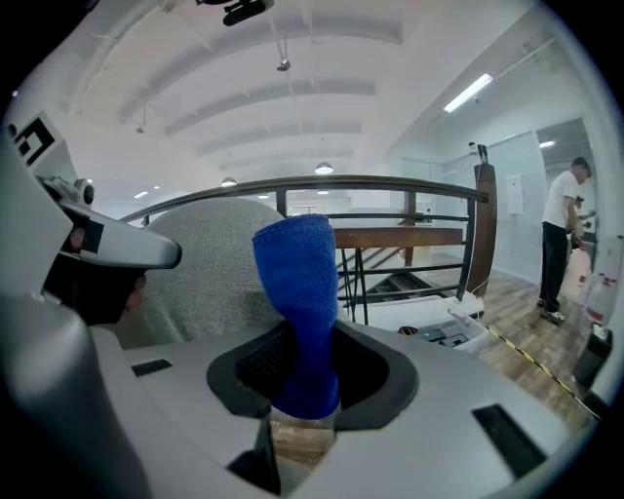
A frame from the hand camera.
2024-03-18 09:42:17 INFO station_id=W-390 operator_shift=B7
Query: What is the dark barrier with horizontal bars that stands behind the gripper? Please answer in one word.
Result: Railing
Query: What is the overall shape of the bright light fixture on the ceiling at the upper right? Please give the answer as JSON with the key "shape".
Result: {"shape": "long, thin rectangle"}
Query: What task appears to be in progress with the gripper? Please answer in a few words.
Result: Handling a blue cloth
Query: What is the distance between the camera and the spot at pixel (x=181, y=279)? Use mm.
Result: Estimated at 159 millimetres.
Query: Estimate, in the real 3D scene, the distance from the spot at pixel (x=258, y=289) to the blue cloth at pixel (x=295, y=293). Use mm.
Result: approx 87 millimetres
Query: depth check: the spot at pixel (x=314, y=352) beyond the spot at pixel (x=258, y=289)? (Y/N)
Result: N
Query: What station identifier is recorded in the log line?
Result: The recorded station identifier is W-390.
